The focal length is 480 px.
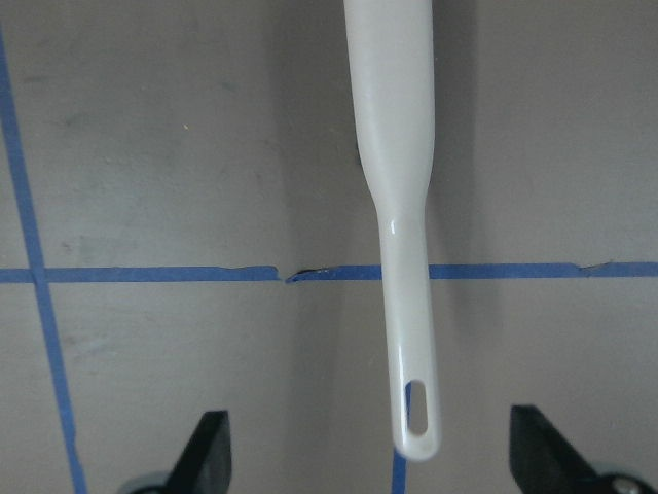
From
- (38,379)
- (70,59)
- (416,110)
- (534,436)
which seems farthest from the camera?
(38,379)

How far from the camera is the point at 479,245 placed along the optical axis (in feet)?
0.980

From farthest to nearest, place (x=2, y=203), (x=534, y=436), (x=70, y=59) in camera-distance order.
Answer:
(x=2, y=203) → (x=70, y=59) → (x=534, y=436)

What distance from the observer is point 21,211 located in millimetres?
295

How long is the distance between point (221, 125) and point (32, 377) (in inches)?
8.73

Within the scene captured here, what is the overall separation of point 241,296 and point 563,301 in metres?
0.210

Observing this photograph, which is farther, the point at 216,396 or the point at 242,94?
the point at 216,396

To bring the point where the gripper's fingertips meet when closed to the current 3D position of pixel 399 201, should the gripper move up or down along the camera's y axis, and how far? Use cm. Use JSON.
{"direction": "up", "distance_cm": 8.2}

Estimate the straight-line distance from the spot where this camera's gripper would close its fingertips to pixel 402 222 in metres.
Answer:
0.110

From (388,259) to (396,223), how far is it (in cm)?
1.9

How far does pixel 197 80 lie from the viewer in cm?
27.2

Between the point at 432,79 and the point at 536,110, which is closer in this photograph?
the point at 432,79

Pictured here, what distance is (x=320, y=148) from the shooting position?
282 mm

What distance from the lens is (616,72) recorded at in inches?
10.54

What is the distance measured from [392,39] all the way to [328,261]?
13.7 cm

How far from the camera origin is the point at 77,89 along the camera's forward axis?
0.898ft

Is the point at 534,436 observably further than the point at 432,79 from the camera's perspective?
No

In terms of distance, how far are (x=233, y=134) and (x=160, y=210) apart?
0.217 ft

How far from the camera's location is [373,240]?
0.299 metres

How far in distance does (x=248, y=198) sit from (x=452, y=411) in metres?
0.203

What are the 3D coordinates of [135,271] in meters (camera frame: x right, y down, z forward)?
(-0.125, 0.014, 0.306)

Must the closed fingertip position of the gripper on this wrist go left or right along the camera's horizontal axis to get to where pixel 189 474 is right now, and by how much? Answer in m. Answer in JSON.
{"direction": "left", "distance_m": 0.045}

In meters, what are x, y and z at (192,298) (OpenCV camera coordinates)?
(-0.090, 0.033, 0.312)

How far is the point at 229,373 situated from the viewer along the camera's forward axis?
12.90 inches

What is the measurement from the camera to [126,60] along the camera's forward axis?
26.9cm

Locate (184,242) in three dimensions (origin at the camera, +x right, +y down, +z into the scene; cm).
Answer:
(-9.2, -0.4, 30.0)

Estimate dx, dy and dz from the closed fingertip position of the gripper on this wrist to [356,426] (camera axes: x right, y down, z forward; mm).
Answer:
(6, 69, 179)
